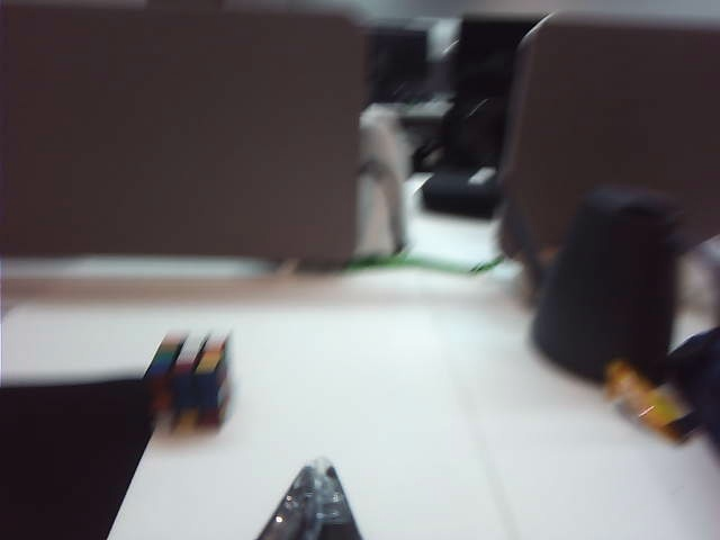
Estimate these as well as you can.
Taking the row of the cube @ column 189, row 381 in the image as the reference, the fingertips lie below it.
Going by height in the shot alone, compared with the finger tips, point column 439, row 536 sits lower.
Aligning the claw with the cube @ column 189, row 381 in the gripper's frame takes 14 centimetres to the left and 22 centimetres down.
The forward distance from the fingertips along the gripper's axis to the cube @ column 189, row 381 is 24 centimetres.
